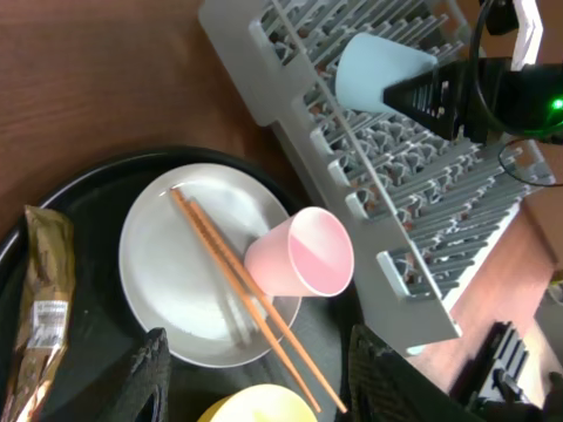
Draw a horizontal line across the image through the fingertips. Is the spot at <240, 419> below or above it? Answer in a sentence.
In the image, the spot at <240, 419> is below the fingertips.
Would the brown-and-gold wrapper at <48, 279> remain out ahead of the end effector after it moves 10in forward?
Nope.
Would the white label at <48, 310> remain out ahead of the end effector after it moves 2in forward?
Yep.
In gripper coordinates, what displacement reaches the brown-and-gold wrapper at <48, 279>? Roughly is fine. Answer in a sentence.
The hand-frame displacement from the fingertips to the brown-and-gold wrapper at <48, 279> is 15cm to the left, 8cm down and 14cm forward.
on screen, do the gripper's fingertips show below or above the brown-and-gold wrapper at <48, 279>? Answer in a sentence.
The gripper's fingertips appear below the brown-and-gold wrapper at <48, 279> in the picture.
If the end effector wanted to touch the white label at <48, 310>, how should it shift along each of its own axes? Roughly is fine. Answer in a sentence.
The TCP reaches the white label at <48, 310> after a tool-frame translation of 14cm to the left, 10cm down and 13cm forward.
